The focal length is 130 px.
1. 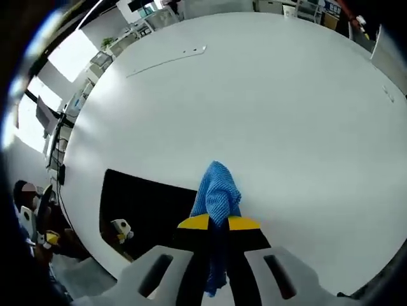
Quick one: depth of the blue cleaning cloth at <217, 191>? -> About 0.106 meters
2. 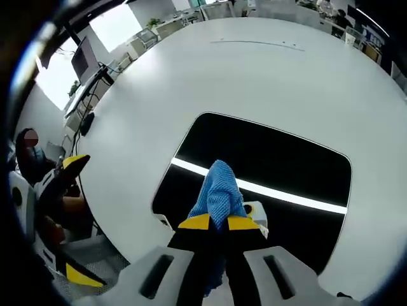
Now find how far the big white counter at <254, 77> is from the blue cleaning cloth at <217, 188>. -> About 0.208 meters
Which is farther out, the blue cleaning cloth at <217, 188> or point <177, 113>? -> Point <177, 113>
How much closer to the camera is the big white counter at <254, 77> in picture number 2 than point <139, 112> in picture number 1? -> 0.039 meters
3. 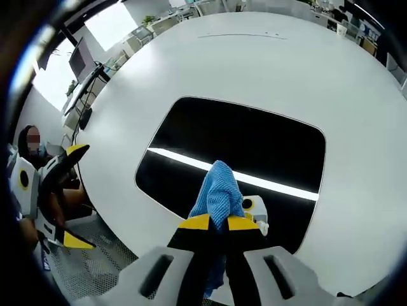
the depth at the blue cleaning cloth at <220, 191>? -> About 0.105 meters
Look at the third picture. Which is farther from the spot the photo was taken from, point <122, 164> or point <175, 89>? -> Point <175, 89>
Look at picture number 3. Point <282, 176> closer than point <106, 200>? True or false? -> True
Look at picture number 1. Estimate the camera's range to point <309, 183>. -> About 0.131 meters
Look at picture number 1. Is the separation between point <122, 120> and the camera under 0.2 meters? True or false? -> False
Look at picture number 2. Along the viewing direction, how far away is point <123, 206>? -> About 0.165 meters
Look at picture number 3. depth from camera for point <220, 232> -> About 0.087 meters
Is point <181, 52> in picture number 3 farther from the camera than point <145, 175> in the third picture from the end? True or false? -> True
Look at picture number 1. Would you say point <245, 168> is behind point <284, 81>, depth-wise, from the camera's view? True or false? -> False
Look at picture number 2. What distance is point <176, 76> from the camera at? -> About 0.270 meters
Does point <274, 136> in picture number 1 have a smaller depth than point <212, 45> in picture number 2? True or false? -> True
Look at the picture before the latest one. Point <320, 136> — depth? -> About 0.133 meters
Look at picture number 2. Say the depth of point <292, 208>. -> About 0.111 meters
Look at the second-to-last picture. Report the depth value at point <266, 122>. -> About 0.161 meters
